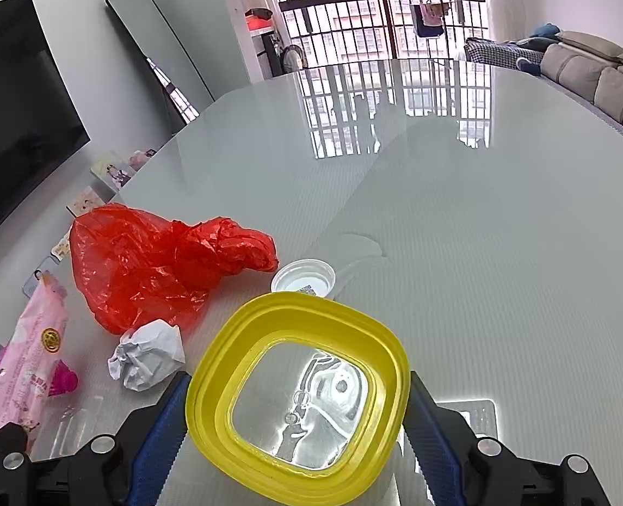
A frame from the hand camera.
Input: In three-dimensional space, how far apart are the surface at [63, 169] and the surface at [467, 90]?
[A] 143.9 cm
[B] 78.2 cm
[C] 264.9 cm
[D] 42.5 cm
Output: A
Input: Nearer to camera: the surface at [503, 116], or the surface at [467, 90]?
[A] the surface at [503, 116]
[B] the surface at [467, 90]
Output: A
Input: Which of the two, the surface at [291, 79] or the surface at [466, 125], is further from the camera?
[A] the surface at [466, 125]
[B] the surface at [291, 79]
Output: B
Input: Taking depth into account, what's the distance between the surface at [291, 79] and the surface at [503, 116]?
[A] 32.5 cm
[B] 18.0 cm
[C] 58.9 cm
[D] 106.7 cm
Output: C
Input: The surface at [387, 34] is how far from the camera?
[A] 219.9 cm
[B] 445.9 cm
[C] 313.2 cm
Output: C
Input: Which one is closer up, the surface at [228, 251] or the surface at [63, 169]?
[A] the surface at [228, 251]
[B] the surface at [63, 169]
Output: A
